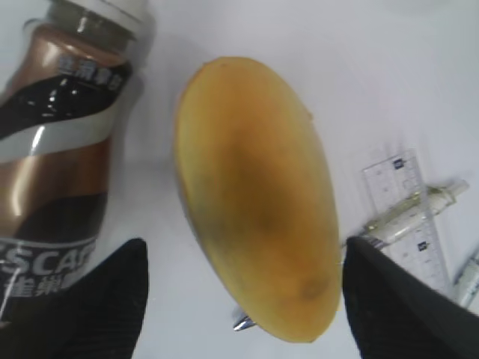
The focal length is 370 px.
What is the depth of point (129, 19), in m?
0.129
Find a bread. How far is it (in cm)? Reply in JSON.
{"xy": [254, 197], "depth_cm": 12.2}
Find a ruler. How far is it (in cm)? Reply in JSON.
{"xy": [404, 217], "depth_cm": 19.4}
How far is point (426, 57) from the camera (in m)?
0.184
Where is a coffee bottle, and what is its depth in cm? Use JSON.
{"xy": [63, 143], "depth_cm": 12.5}
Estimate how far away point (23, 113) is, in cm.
12.1
